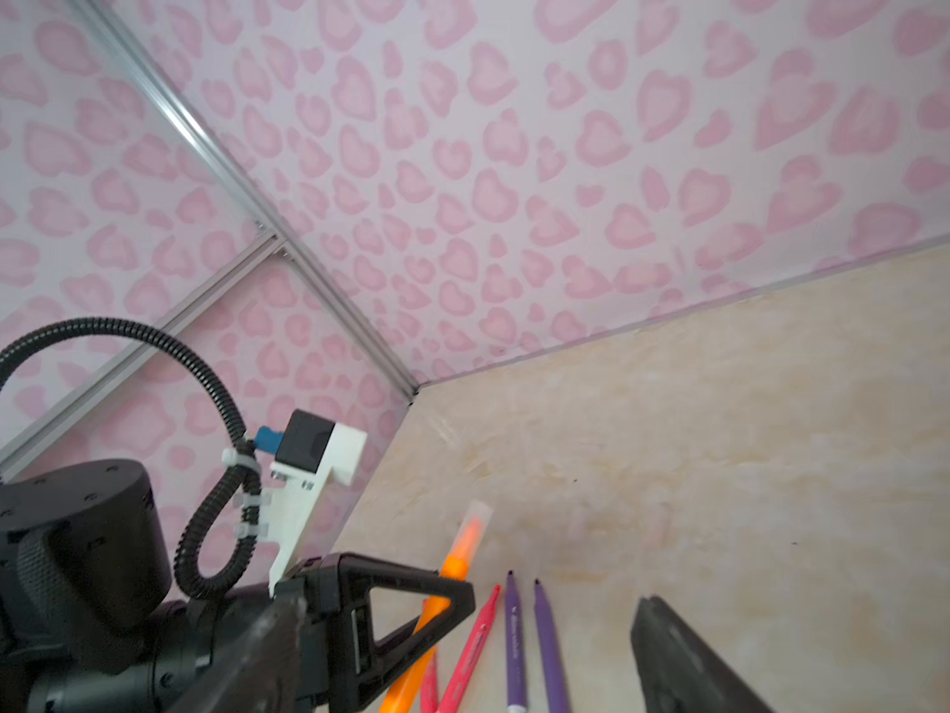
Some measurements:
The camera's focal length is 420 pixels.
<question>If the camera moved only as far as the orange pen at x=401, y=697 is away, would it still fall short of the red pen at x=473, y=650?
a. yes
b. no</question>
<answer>a</answer>
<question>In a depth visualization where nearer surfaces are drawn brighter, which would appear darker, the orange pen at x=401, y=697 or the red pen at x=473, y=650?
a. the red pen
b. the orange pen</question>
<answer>a</answer>
